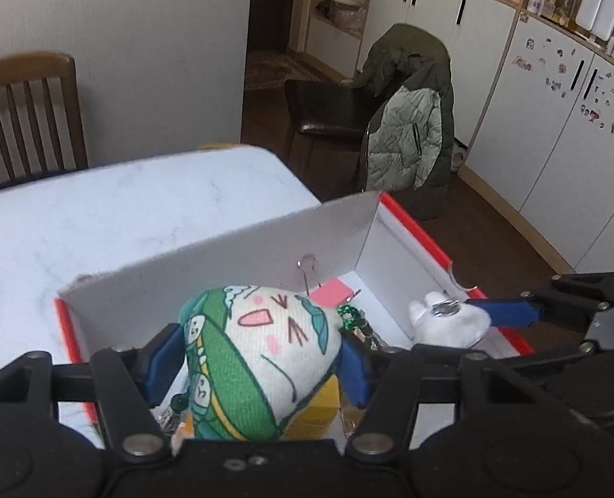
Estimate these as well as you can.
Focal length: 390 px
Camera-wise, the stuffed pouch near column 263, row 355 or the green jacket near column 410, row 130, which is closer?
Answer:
stuffed pouch
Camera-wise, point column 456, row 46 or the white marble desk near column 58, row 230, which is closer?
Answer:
white marble desk near column 58, row 230
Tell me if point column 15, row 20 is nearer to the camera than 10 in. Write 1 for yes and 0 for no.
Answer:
0
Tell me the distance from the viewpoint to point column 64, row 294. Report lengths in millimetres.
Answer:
214
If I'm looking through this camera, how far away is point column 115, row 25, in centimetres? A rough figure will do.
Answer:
85
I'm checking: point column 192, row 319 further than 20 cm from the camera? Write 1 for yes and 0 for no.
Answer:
0
